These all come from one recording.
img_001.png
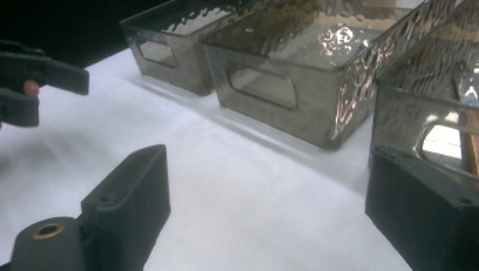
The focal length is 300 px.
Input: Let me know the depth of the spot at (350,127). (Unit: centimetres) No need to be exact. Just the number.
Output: 26
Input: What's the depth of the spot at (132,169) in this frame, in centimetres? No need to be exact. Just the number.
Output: 8
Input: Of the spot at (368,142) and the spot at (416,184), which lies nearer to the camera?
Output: spot at (416,184)
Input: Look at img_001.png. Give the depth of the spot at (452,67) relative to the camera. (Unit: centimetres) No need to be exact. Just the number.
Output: 31
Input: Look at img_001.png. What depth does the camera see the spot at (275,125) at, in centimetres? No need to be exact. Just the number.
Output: 29
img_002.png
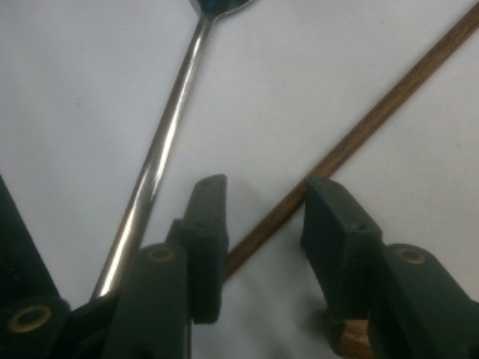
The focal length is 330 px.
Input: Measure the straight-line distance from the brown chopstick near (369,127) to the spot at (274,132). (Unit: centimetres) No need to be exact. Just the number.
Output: 3
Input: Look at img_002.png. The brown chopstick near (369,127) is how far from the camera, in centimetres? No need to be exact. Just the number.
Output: 12
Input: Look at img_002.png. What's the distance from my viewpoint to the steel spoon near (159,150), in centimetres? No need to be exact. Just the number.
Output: 11
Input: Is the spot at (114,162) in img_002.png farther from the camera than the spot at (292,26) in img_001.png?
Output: no
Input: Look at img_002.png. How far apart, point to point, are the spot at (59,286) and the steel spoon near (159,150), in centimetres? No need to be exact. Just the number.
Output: 6
